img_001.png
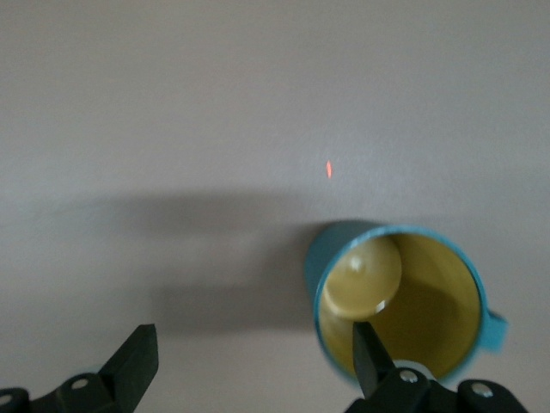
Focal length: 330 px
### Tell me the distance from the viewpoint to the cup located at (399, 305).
The cup located at (399, 305) sits about 9.4 in away.

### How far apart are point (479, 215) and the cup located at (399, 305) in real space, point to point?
Estimated: 3.6 in.

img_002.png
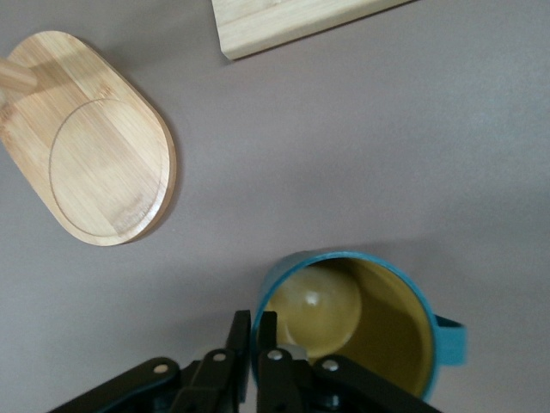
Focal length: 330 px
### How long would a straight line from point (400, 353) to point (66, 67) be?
Roughly 13.0 in.

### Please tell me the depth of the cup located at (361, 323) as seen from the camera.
Roughly 8.4 in from the viewpoint.

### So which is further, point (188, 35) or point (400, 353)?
That's point (188, 35).

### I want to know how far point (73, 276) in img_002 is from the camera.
I'd estimate 11.9 in.

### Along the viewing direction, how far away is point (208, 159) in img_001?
Estimated at 9.8 in.

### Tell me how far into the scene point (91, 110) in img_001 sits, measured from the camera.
About 9.8 in from the camera.

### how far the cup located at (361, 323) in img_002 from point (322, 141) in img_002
That's roughly 5.0 in.

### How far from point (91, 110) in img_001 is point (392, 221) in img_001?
Estimated: 9.5 in.

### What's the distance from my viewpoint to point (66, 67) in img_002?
Maybe 11.0 in.

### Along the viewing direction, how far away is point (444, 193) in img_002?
Around 8.7 in.

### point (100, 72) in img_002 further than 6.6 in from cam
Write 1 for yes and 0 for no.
1

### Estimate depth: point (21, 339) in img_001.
It's about 10.0 in away.

